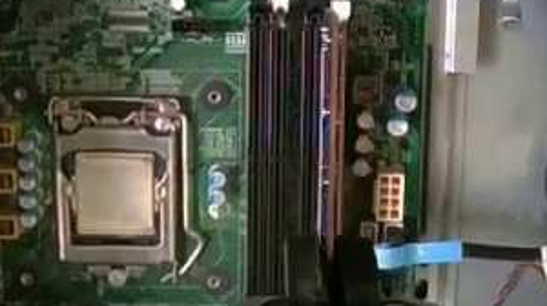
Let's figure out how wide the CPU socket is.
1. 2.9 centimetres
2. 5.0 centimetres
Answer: 2. 5.0 centimetres
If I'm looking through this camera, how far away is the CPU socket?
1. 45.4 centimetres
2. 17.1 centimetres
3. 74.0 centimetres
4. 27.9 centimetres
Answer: 4. 27.9 centimetres
